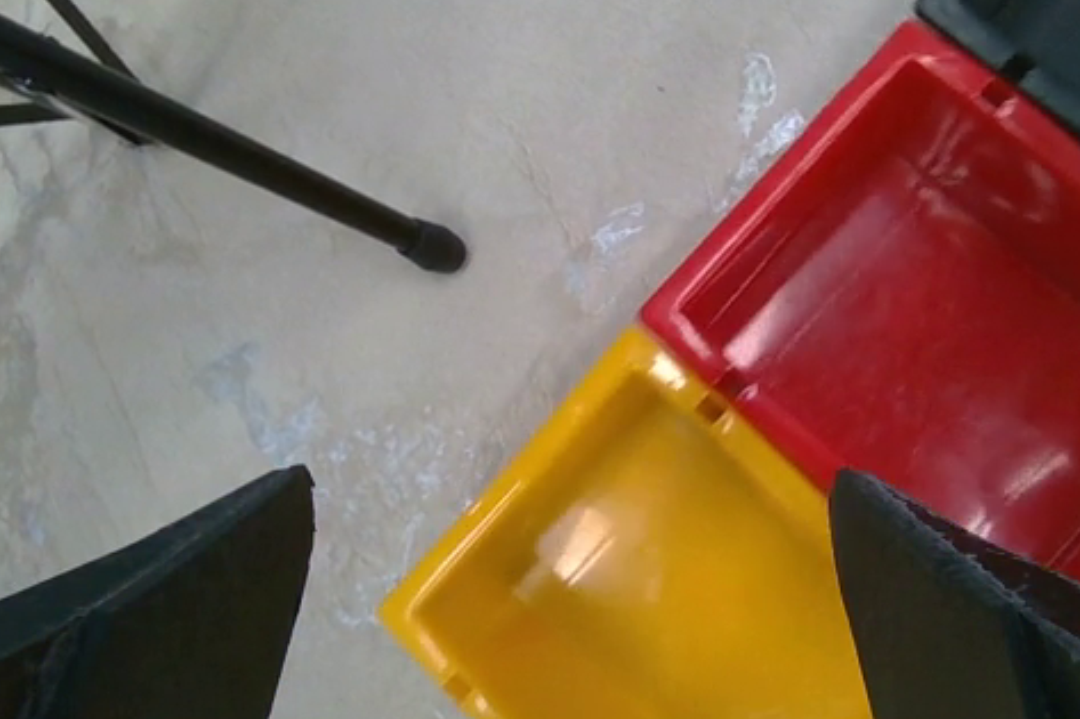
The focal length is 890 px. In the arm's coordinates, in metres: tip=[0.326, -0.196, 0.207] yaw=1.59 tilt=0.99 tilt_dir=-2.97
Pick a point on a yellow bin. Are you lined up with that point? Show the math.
Yellow bin: pixel (631, 617)
Going straight down, the gripper lands at: (698, 470)
Error right in the picture ≈ -0.026 m
Error up in the picture ≈ -0.055 m
Picture right, in the arm's axes = (cos(yaw), sin(yaw)) = (cos(1.59), sin(1.59)) = (-0.019, 1.000)
Picture up, in the arm's axes = (-sin(yaw), cos(yaw)) = (-1.000, -0.019)
Move = error right × picture right + error up × picture up = -0.026 × (-0.019, 1.000) + (-0.055) × (-1.000, -0.019) = (0.055, -0.025) m
New position = tip + move = (0.326, -0.196) + (0.055, -0.025) = (0.381, -0.221) m
Length of the move = √(0.055² + (-0.025)²) = 0.060 m
Lined up (within 0.02 m)? 0.060 ≥ 0.02, so no
